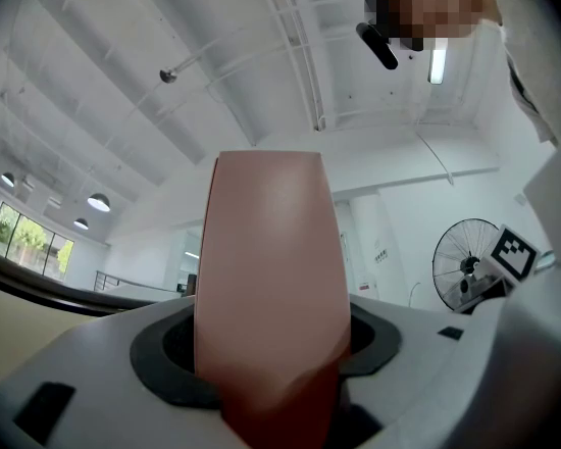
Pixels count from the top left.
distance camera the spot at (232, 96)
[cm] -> ~184.9 cm.
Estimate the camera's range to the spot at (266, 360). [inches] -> ~2.7 in.
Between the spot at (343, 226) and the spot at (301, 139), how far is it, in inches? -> ~85.4 in.
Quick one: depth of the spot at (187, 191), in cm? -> ~271.6 cm.
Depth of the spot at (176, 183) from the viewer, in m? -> ~2.990 m.
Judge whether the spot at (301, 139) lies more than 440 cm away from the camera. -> Nope.
